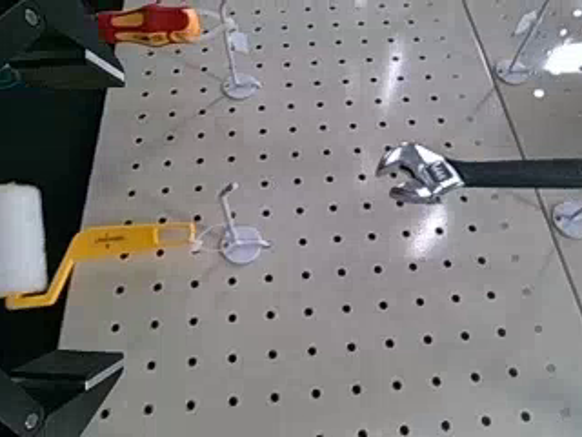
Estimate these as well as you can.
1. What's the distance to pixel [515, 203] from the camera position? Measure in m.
0.335
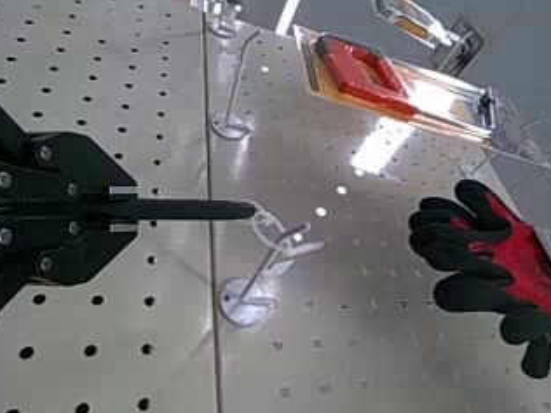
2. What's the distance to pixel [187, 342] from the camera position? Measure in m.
0.226
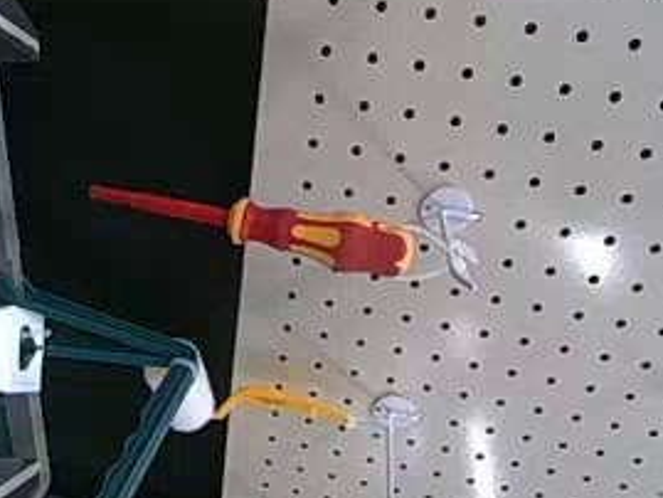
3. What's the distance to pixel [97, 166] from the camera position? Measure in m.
0.391
